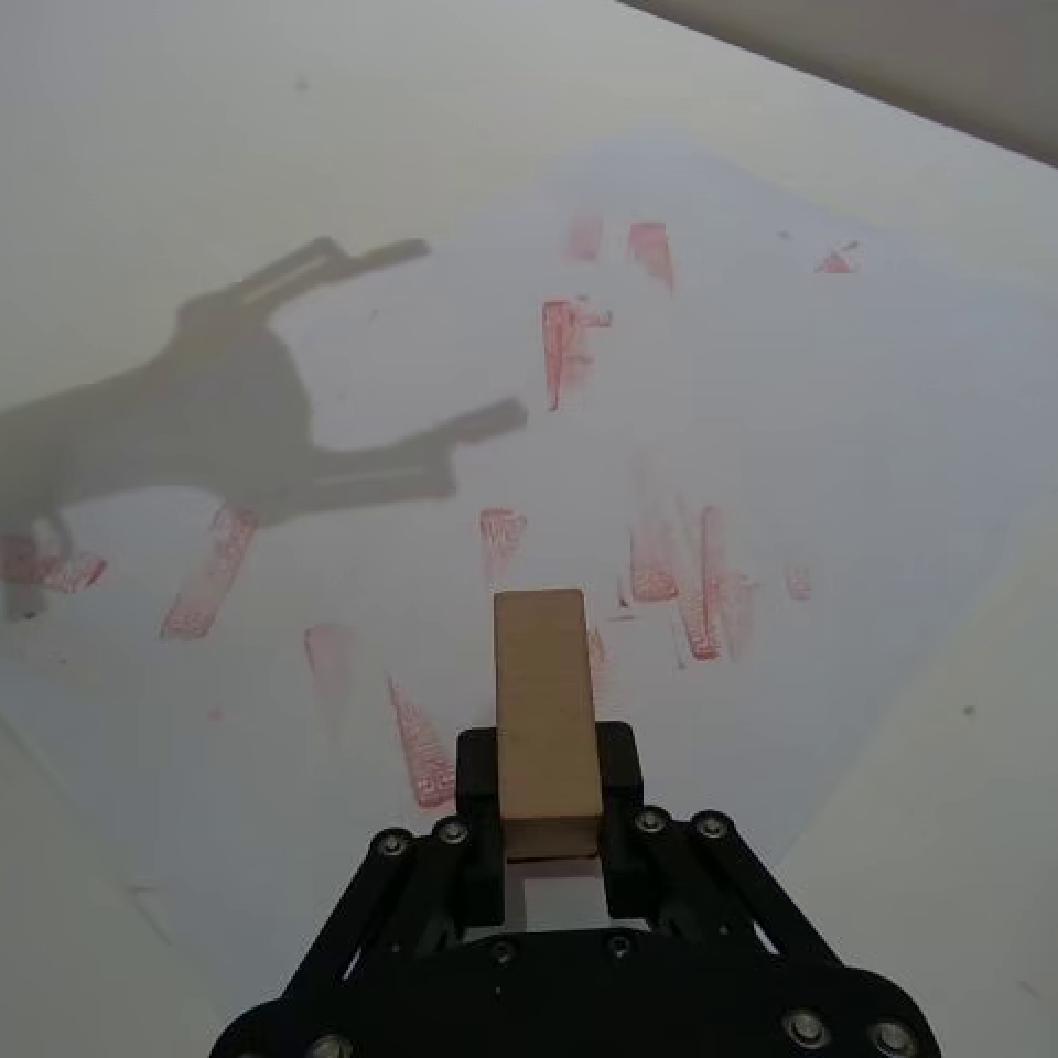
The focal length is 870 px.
gripper opening for the stamp: 18 mm
the stamp span: 50 mm
lens-to-stamp distance: 161 mm
